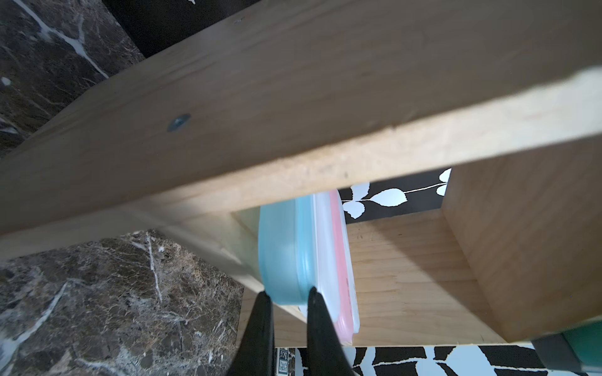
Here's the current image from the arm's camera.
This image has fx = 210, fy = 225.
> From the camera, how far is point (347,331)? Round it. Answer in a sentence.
Measured from the camera, point (347,331) is 22 cm away.
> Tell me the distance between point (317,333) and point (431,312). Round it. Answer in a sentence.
distance from point (317,333) to point (431,312) is roughly 35 cm
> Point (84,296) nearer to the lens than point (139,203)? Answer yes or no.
no
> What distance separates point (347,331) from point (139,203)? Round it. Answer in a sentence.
The real-world distance between point (347,331) and point (139,203) is approximately 23 cm.
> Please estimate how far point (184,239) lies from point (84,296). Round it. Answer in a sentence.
Taking depth into account, point (184,239) and point (84,296) are 22 cm apart.
